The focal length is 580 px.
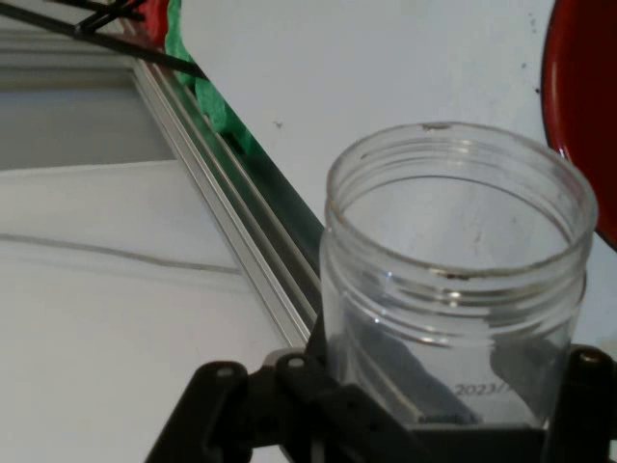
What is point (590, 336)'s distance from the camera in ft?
0.962

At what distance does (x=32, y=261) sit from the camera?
2.211 feet

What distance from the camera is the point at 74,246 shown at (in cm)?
70.7

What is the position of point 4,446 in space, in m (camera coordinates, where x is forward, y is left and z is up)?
(0.506, 0.262, -0.185)

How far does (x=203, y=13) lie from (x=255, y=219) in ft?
0.798

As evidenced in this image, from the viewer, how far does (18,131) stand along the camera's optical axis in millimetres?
865

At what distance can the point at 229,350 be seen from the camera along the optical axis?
633 mm

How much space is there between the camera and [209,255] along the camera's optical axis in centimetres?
74.2

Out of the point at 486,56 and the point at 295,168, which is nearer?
the point at 486,56

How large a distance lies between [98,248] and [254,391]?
0.623 m

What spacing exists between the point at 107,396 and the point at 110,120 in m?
0.524

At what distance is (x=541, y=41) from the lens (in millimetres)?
297

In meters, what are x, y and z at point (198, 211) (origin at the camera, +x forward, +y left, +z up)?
(0.805, 0.152, 0.028)

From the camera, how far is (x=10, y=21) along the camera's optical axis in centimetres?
99.3

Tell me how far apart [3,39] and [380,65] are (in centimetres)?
78.4

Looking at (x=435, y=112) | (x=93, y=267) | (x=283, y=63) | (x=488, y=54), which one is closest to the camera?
(x=488, y=54)

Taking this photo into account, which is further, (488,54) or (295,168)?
(295,168)

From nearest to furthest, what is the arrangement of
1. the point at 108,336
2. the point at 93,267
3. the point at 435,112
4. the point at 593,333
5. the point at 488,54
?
1. the point at 593,333
2. the point at 488,54
3. the point at 435,112
4. the point at 108,336
5. the point at 93,267

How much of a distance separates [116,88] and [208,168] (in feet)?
1.200

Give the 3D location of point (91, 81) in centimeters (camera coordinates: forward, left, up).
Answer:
(101.1, 37.3, 25.9)

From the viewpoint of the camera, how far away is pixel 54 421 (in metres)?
0.533

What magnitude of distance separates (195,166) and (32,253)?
23.7 centimetres

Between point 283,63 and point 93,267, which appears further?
point 93,267
